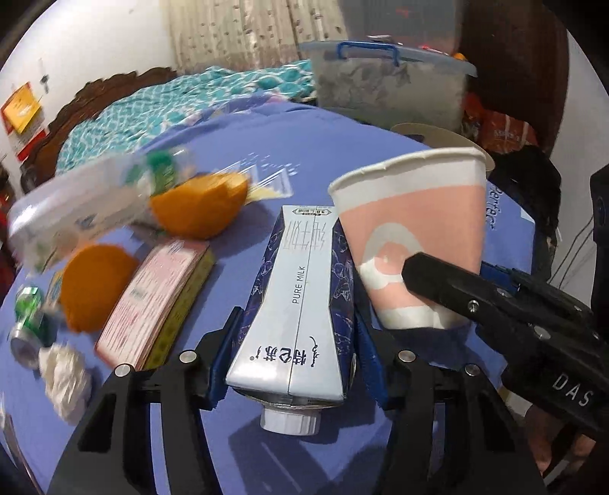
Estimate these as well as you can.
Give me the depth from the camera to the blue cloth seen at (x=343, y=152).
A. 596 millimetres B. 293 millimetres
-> B. 293 millimetres
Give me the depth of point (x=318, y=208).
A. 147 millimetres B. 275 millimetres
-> A. 147 millimetres
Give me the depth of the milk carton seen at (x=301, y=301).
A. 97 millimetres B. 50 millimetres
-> A. 97 millimetres
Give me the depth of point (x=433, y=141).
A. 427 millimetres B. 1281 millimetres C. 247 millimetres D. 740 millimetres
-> A. 427 millimetres
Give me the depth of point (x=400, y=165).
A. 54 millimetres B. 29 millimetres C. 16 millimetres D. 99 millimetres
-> D. 99 millimetres
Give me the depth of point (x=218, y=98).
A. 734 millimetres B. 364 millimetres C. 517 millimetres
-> A. 734 millimetres
